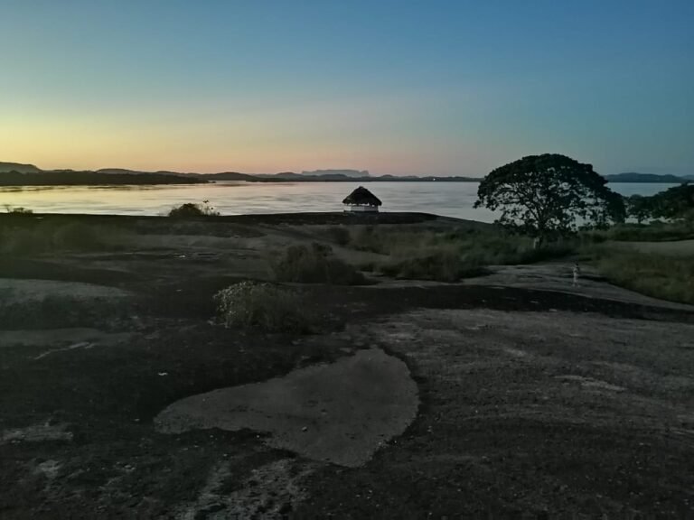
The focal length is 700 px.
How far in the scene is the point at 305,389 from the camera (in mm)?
8562

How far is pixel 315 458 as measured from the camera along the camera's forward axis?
6152 mm

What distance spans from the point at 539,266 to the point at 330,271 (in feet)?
28.4

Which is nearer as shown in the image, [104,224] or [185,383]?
[185,383]

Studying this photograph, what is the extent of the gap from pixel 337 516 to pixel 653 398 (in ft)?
15.4

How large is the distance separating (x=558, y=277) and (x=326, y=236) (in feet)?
57.6

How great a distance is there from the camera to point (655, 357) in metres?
9.95

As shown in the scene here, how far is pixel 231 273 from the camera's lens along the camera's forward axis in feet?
65.6

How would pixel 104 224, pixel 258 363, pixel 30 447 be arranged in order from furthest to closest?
1. pixel 104 224
2. pixel 258 363
3. pixel 30 447

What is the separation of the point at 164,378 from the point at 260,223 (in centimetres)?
3198

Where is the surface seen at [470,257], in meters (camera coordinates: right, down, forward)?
(4.44, -0.08, 25.14)

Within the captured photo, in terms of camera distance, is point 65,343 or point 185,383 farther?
point 65,343

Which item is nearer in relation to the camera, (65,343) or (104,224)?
(65,343)

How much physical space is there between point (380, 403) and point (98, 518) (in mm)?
3838

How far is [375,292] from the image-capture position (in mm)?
16406

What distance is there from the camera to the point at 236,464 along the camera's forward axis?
589cm

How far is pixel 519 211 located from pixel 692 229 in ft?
60.4

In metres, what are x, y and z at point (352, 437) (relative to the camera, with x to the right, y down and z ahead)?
(0.06, 1.72, 6.75)

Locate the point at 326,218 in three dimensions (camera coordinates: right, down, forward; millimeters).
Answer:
(-1347, -2784, 46281)

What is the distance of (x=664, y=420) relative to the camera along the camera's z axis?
23.2 ft

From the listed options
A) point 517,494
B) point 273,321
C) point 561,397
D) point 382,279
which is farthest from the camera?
point 382,279

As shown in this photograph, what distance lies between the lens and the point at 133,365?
9.23 meters

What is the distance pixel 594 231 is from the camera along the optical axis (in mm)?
40781
